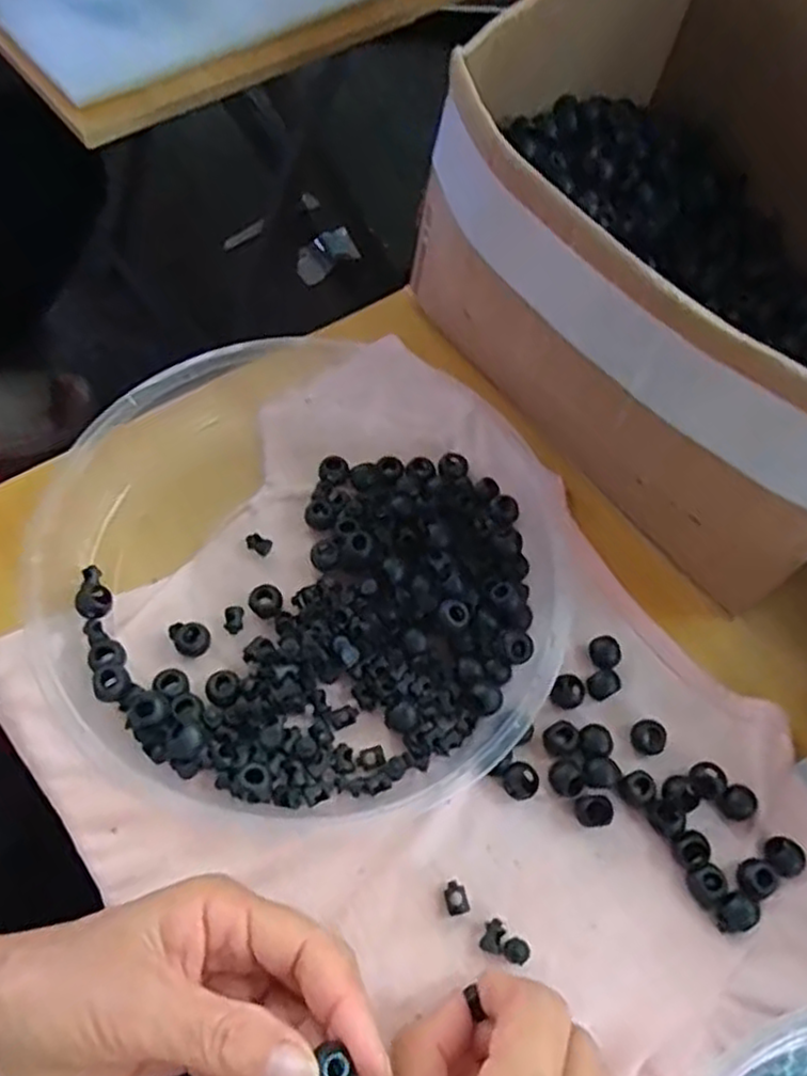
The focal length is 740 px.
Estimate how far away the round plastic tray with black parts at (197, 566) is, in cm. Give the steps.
Opposite edges: (24, 576), (566, 576)
Actual size ≈ 26.3 cm
Size in the image = 566 - 24 = 542 px
Distance = focal length × actual size / size in the image = 740 × 26.3 / 542 = 35.9 cm
